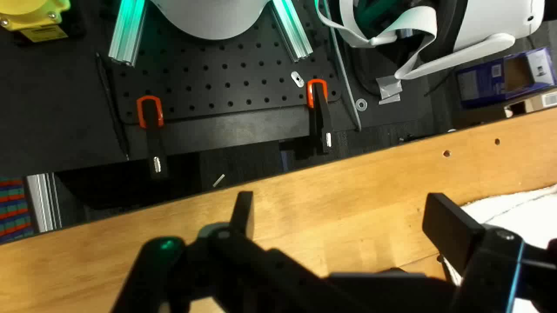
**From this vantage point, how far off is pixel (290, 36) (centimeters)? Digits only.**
43.5

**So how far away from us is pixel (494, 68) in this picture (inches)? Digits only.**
54.7

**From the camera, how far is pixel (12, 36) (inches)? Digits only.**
14.5

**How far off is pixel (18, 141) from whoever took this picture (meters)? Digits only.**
0.386

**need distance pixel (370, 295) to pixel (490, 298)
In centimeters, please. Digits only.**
2.8

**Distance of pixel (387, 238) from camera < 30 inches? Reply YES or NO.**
YES

